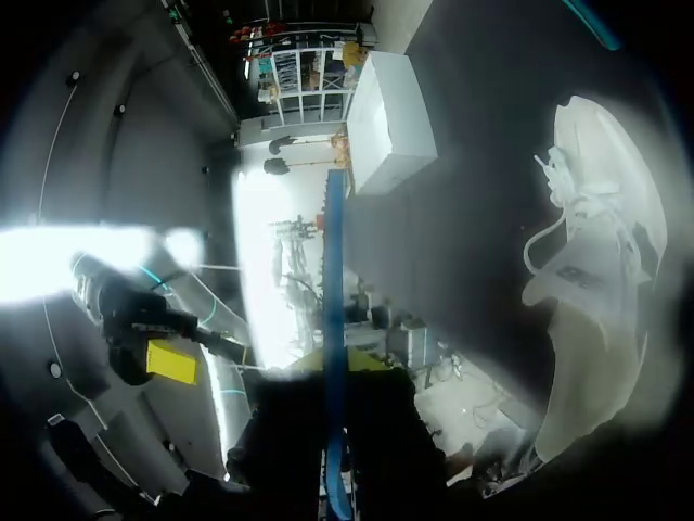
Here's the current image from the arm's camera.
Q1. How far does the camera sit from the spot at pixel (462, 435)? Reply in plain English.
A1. I'd say 1.34 m.

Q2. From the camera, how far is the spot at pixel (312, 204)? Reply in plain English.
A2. Its depth is about 4.55 m.

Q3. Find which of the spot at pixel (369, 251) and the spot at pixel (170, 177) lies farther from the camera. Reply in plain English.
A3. The spot at pixel (170, 177) is further.

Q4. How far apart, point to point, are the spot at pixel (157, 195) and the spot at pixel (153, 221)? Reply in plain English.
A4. The distance is about 0.42 m.

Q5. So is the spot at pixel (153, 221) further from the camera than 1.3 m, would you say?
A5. yes

